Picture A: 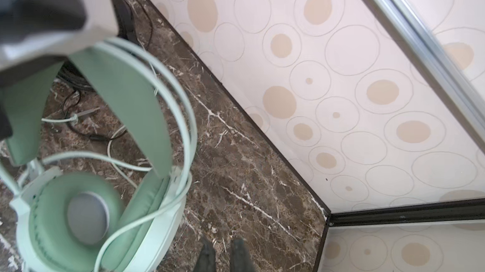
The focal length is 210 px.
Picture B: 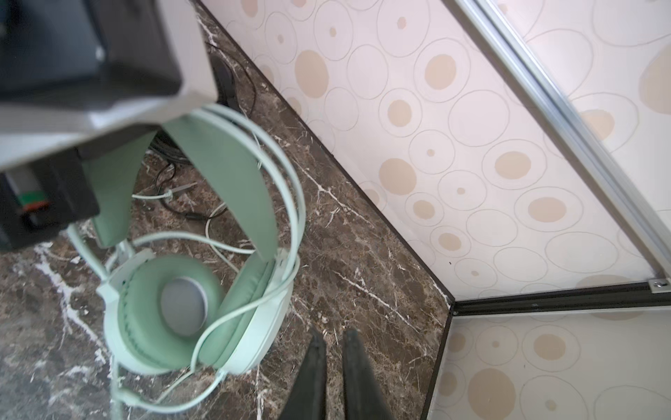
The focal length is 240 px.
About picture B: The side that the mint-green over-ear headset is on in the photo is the left.
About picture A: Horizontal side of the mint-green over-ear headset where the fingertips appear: right
